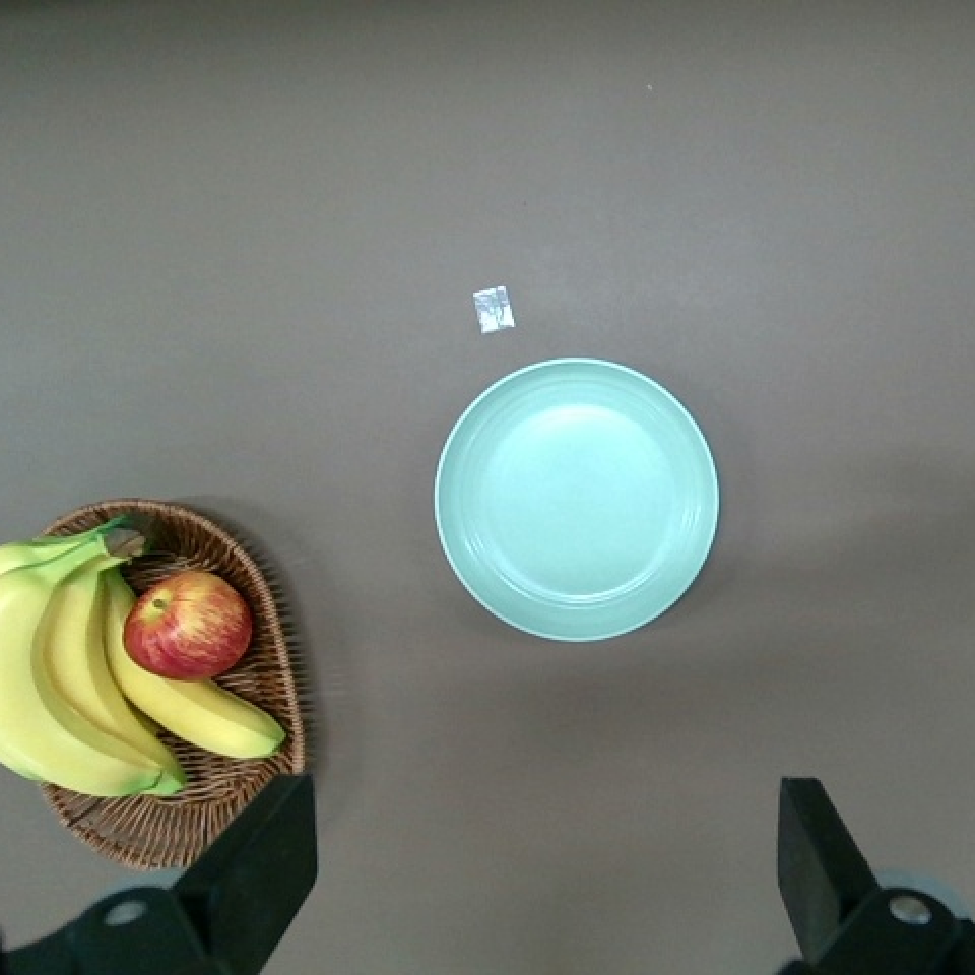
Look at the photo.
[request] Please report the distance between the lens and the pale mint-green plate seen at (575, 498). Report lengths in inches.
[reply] 22.3 inches.
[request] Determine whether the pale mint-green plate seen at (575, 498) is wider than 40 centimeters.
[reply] No.
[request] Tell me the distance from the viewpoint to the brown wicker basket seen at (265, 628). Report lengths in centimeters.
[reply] 57.0 centimeters.
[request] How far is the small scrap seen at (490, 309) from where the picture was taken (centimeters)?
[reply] 56.0 centimeters.
